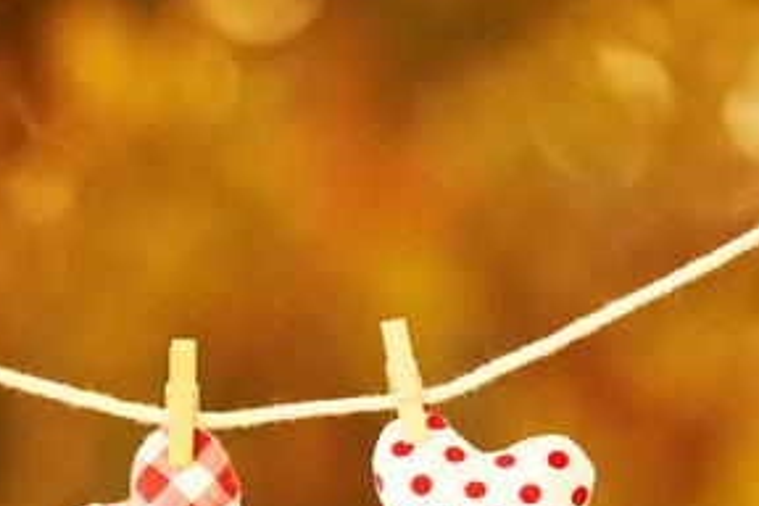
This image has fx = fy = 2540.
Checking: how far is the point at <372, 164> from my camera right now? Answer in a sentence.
The depth is 82.0 cm.
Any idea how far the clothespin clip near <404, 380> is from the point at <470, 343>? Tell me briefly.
approx 8.7 cm
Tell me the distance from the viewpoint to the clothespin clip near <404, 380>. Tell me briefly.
Approximately 72.9 cm.
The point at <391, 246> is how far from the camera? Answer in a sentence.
The point at <391, 246> sits about 81.8 cm away.
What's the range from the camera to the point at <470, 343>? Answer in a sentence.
The camera is 81.4 cm from the point at <470, 343>.
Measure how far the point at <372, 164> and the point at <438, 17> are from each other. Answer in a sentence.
The distance is about 5.2 cm.
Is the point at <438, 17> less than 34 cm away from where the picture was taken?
No.
